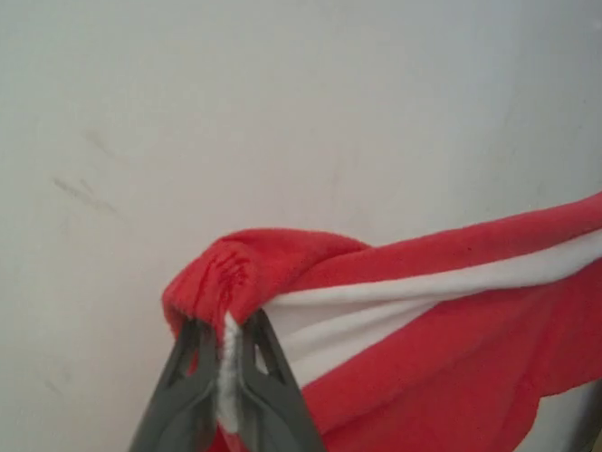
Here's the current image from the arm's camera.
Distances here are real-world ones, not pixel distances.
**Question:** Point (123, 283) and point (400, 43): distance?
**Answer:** around 233 millimeters

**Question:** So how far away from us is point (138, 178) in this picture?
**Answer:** around 195 millimeters

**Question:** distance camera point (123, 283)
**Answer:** around 202 millimeters

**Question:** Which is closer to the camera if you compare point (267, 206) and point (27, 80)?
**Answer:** point (27, 80)

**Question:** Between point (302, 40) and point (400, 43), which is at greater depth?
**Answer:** point (400, 43)

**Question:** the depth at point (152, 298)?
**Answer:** around 215 millimeters

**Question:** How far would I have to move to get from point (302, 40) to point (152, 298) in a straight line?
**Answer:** around 159 millimeters

